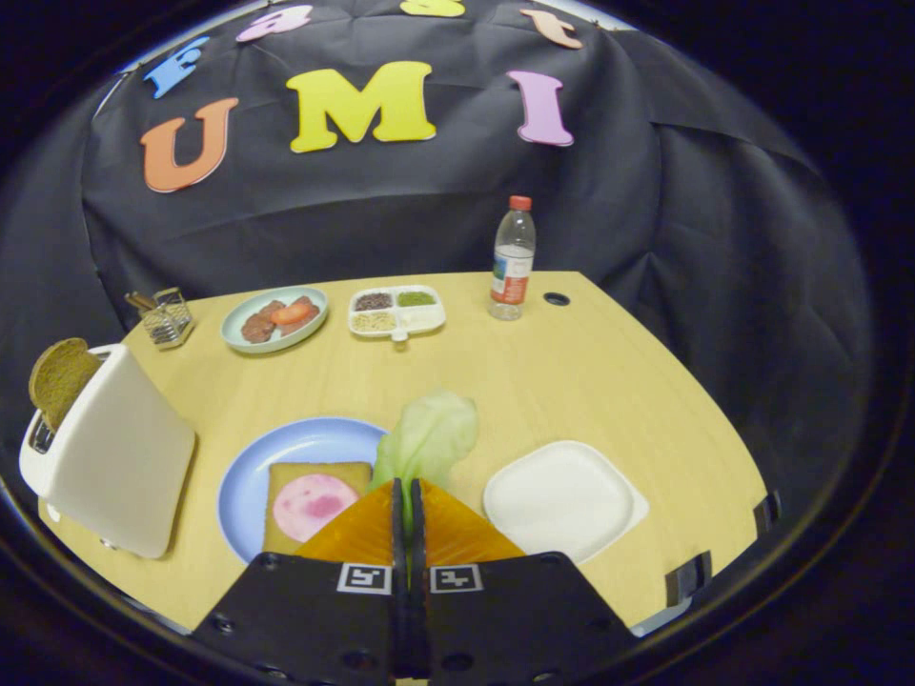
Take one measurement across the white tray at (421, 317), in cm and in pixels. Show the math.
Actual size ≈ 16.3 cm
Opposite edges: (348, 318), (443, 309)
Size in pixels = √((443 - 348)² + (318 - 309)²) = 95 px
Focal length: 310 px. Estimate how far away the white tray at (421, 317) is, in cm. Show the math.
Distance = focal length · actual size / size in pixels = 310 · 16.3 / 95 = 53.2 cm
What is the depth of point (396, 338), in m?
0.450
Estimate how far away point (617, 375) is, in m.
0.386
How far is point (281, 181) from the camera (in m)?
0.601
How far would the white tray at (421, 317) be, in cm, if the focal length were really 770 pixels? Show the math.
Distance = focal length · actual size / size in pixels = 770 · 16.3 / 95 = 132.1 cm
